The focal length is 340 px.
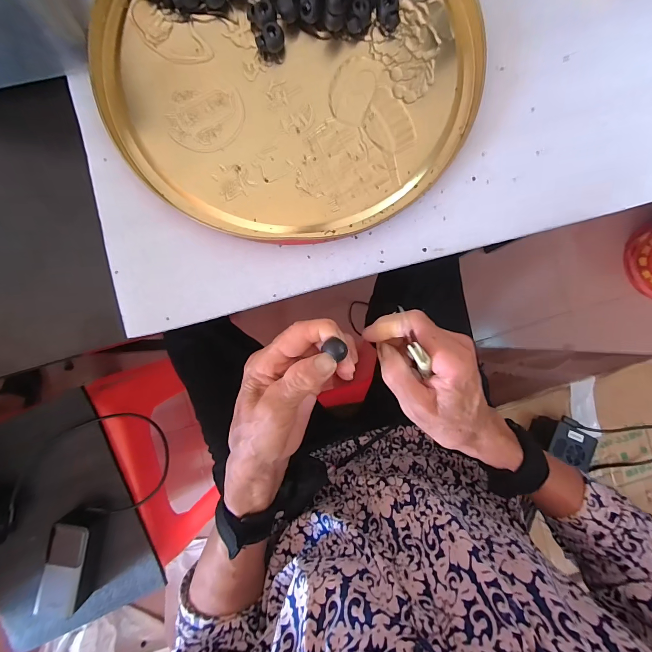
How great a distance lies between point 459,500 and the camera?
0.30m

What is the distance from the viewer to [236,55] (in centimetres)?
26.8

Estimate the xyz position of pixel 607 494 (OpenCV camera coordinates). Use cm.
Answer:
(23.1, 13.9, 27.7)

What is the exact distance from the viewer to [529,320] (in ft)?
3.80

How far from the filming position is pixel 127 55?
26.5 centimetres

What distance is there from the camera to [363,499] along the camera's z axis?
32.3 cm

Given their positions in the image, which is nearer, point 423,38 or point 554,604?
point 554,604

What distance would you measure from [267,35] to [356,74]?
73 millimetres

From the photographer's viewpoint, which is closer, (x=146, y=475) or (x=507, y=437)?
(x=507, y=437)

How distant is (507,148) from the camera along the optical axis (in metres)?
0.27

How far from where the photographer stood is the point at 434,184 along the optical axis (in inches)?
10.55

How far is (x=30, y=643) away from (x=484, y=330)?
4.166 feet

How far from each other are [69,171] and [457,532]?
0.42 meters

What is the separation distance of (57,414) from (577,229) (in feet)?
4.55

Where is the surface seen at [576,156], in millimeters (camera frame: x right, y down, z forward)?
(204, -138, 275)

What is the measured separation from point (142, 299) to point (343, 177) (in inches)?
7.17

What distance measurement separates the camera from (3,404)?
2.617 feet

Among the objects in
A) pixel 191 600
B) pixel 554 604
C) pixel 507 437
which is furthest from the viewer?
pixel 191 600

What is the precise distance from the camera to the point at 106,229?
0.26 metres

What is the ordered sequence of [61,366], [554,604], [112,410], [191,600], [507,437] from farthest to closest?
[61,366] → [112,410] → [191,600] → [507,437] → [554,604]

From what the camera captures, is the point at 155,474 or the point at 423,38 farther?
the point at 155,474

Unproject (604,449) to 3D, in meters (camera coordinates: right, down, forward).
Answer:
(0.465, 0.206, 0.563)
